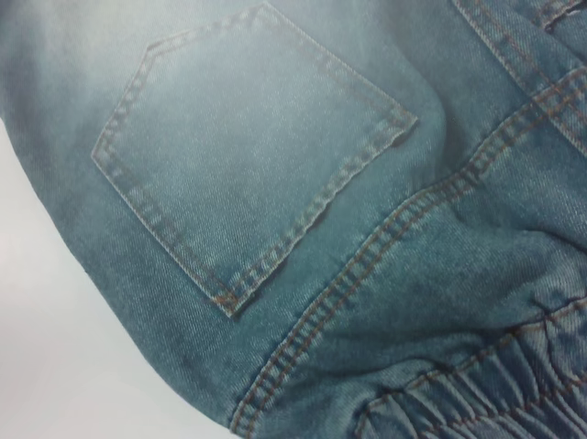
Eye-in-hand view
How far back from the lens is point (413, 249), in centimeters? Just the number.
22.4
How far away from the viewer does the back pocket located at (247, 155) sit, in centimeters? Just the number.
26.3
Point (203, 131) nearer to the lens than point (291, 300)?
Nope
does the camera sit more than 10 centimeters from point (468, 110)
Yep
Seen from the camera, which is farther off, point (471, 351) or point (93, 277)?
point (93, 277)
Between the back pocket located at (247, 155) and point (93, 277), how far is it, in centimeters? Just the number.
9.1
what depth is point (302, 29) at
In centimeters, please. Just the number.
27.6
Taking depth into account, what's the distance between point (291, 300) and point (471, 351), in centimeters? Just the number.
7.4
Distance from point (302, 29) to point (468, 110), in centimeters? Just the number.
9.3
